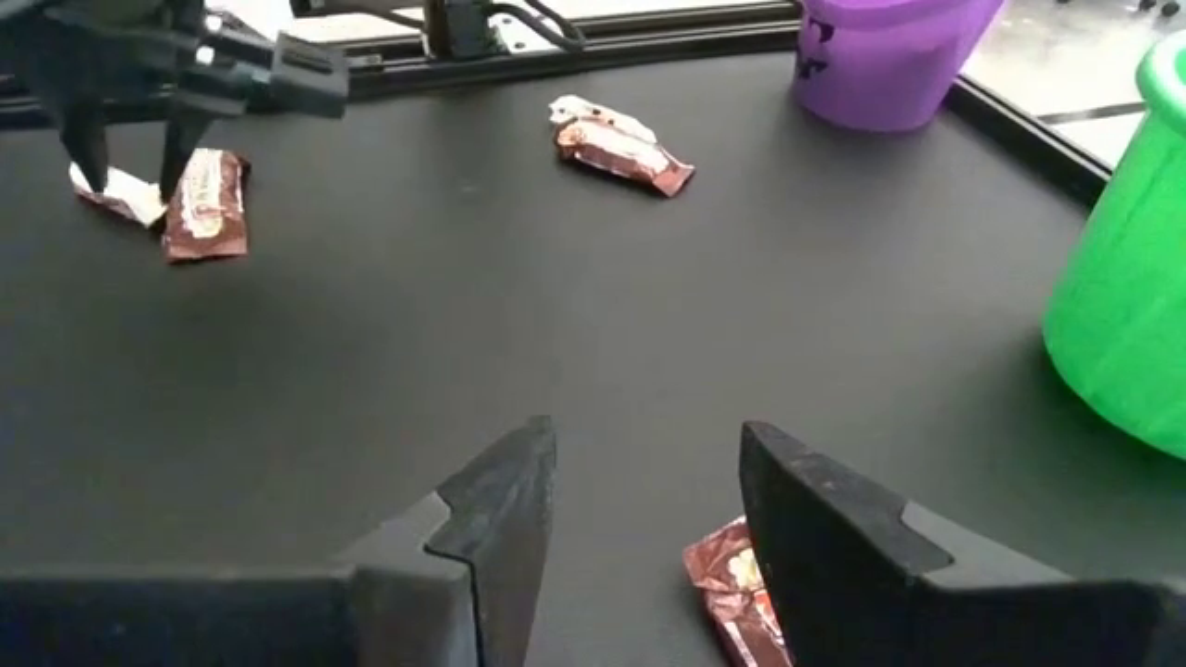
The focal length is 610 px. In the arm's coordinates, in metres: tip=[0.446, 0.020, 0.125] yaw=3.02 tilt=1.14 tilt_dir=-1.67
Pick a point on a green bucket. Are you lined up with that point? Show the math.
Green bucket: pixel (1114, 330)
Spot straight below the gripper: (646, 665)
Error right in the picture ≈ 0.202 m
Error up in the picture ≈ 0.114 m
Picture right, in the arm's axes = (cos(yaw), sin(yaw)) = (cos(3.02), sin(3.02)) = (-0.993, 0.121)
Picture up, in the arm's axes = (-sin(yaw), cos(yaw)) = (-0.121, -0.993)
Move = error right × picture right + error up × picture up = 0.202 × (-0.993, 0.121) + 0.114 × (-0.121, -0.993) = (-0.214, -0.089) m
Goal = tip + move = (0.446, 0.020) + (-0.214, -0.089) = (0.232, -0.069) m
Length of the move = √((-0.214)² + (-0.089)²) = 0.232 m
Lined up (within 0.02 m)? 0.232 ≥ 0.02, so no
